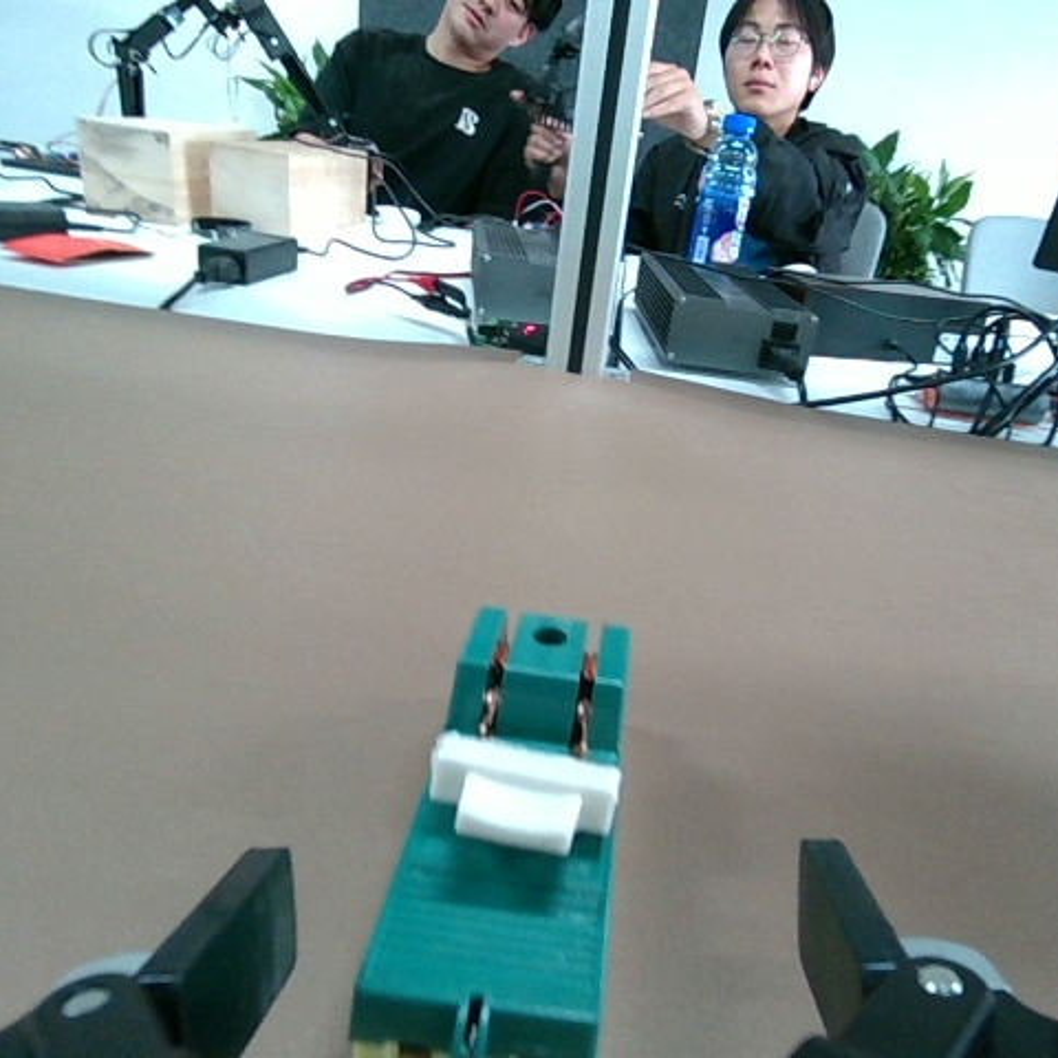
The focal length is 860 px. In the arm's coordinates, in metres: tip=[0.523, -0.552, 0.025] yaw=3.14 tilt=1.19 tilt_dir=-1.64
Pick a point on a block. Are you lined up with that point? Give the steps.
Block: at (512, 884)
Going straight down, the gripper lands at: (548, 874)
Offset right in the picture ≈ -0.007 m
Offset up in the picture ≈ -0.003 m
Picture right, in the arm's axes = (cos(yaw), sin(yaw)) = (cos(3.14), sin(3.14)) = (-1.000, 0.002)
Picture up, in the arm's axes = (-sin(yaw), cos(yaw)) = (-0.002, -1.000)
Move = offset right × picture right + offset up × picture up = -0.007 × (-1.000, 0.002) + (-0.003) × (-0.002, -1.000) = (0.007, 0.003) m
Goal = tip + move = (0.523, -0.552) + (0.007, 0.003) = (0.530, -0.549) m
Length of the move = √(0.007² + 0.003²) = 0.008 m
Lined up (within 0.02 m)? 0.008 < 0.02, so yes
